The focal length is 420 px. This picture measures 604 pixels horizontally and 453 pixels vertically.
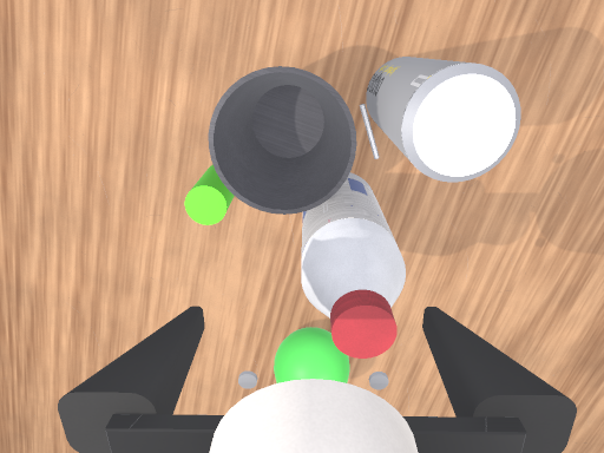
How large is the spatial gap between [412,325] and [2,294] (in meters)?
0.377

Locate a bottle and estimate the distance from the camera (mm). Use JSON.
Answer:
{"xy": [353, 269], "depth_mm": 209}

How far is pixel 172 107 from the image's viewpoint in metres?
0.313

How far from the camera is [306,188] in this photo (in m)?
0.274

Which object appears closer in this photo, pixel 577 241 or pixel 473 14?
pixel 473 14

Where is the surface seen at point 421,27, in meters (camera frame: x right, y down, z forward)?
(0.083, -0.138, 0.290)

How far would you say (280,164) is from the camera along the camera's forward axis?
0.311 metres

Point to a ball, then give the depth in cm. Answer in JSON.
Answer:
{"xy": [310, 358], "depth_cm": 33.8}

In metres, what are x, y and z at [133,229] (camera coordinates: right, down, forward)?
(-0.142, 0.002, 0.353)

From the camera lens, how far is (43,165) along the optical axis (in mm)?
332

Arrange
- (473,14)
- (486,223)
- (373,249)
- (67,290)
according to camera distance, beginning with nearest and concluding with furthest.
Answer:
(373,249), (473,14), (486,223), (67,290)

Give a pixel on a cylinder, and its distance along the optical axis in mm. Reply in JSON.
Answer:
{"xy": [208, 198], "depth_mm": 278}

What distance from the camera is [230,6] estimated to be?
0.938 feet

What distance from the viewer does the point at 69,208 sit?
34.6 cm

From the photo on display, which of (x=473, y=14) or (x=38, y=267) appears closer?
(x=473, y=14)

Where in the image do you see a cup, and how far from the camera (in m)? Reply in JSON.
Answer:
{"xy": [282, 139], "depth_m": 0.318}

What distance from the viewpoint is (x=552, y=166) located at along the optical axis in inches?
12.90

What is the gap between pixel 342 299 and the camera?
7.72 inches

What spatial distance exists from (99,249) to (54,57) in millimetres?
154

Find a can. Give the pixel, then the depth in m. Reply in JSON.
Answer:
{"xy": [445, 115], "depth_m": 0.183}

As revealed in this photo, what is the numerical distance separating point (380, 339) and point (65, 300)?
0.317 m

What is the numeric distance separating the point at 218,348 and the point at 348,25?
303 millimetres
